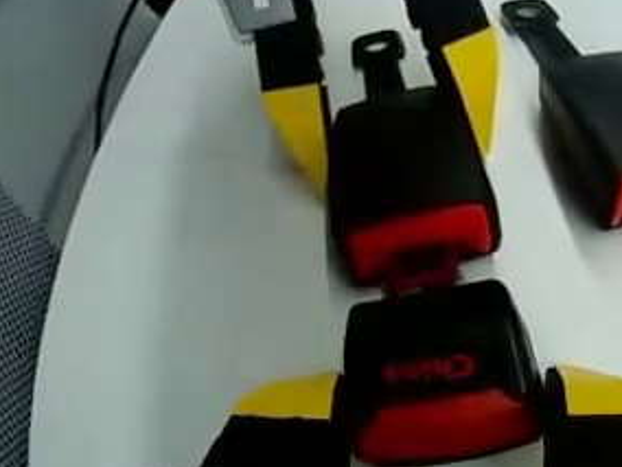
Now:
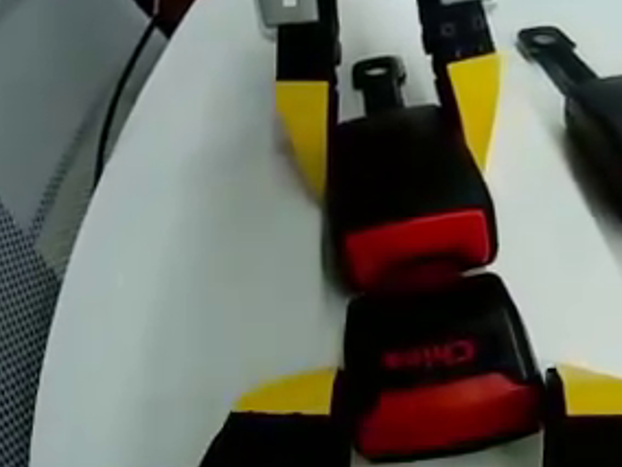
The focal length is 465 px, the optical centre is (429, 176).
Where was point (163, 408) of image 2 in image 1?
[146, 390]
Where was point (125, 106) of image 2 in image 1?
[116, 89]
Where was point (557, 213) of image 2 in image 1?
[525, 202]
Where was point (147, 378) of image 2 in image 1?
[133, 361]
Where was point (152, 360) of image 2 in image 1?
[137, 345]
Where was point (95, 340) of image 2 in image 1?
[88, 326]
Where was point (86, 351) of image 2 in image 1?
[80, 336]
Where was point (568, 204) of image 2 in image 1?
[537, 193]
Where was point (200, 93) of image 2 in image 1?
[188, 75]
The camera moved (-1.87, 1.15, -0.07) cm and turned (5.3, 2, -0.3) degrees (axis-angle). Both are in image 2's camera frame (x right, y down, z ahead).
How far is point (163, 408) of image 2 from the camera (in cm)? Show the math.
Same point in image 1: (146, 390)
Lens distortion: too large to triangulate
Depth by eye ≈ 12.2 cm
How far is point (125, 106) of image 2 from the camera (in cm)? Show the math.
Same point in image 1: (116, 89)
Lens distortion: too large to triangulate
Depth by eye ≈ 27.8 cm
